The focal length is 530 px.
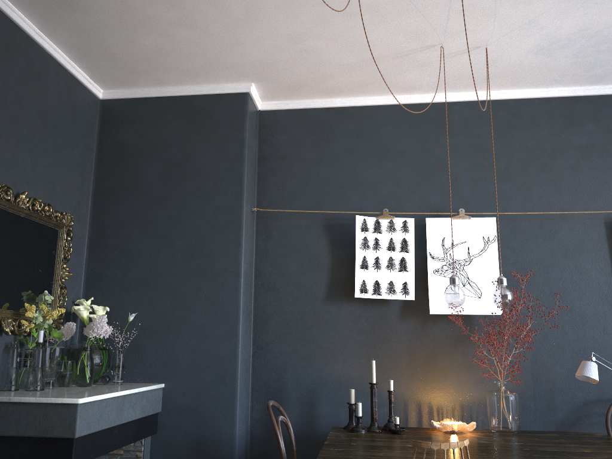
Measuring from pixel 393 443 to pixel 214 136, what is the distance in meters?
2.26

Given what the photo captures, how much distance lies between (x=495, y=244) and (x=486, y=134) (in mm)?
813

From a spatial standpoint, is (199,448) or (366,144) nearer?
(199,448)

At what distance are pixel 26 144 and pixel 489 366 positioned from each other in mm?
2993

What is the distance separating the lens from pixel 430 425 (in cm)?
340

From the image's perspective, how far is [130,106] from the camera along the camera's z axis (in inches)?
149

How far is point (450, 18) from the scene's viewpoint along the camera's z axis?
2.93 m

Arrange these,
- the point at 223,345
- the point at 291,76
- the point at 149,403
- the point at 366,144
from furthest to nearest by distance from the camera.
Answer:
the point at 366,144, the point at 291,76, the point at 223,345, the point at 149,403

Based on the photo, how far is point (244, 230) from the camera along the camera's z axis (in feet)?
11.5

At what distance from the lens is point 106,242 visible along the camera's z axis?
3.61 metres

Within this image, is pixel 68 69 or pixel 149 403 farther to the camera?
pixel 68 69

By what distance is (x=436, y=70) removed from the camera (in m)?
3.49

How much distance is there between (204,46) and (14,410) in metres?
2.24

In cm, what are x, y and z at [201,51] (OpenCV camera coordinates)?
(-65, -116, 329)

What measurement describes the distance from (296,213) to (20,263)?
177cm

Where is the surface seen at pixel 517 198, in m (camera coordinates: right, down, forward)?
(1.44, -0.27, 3.62)

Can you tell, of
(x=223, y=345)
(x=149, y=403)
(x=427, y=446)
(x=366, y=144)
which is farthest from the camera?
(x=366, y=144)

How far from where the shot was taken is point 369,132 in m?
3.85

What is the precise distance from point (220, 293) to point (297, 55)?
159 centimetres

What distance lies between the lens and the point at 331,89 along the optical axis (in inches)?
148

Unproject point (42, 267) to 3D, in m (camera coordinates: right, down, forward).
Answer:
(-1.54, 0.17, 3.10)

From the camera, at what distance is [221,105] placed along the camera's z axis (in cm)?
371

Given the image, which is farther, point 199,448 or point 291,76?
point 291,76
